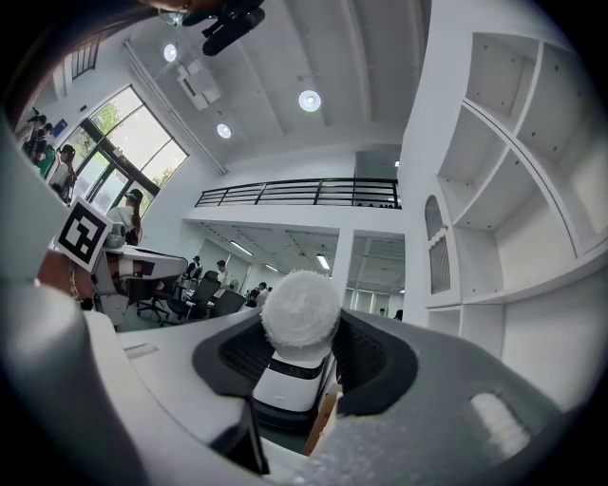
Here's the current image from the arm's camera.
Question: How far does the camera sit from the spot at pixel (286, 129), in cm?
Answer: 415.9

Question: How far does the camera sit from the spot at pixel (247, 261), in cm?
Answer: 620.0

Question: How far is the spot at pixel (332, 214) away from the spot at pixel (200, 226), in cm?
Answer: 479.1

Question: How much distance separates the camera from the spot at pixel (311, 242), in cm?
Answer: 352.8

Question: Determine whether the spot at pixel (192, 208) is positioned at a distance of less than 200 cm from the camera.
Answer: No.

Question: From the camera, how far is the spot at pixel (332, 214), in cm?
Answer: 230.6

